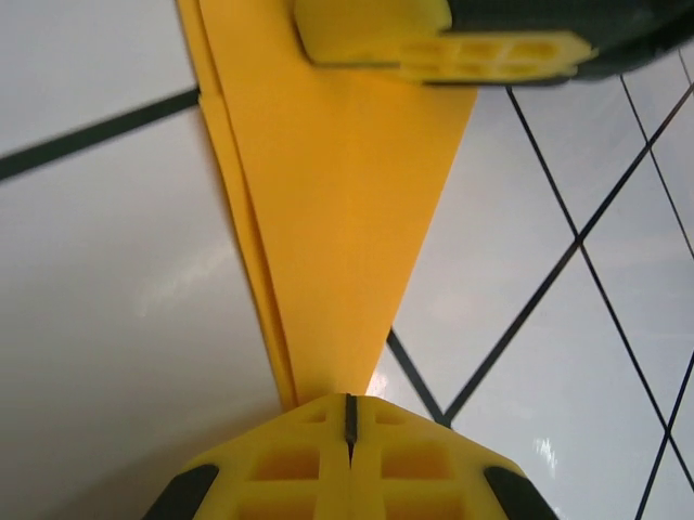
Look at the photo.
In camera coordinates, pixel (140,329) has a depth of 8cm.
The estimated distance from pixel (660,496) to the paper at (336,217) is 19cm.
Measured from the camera, the paper at (336,217) is 11cm away.
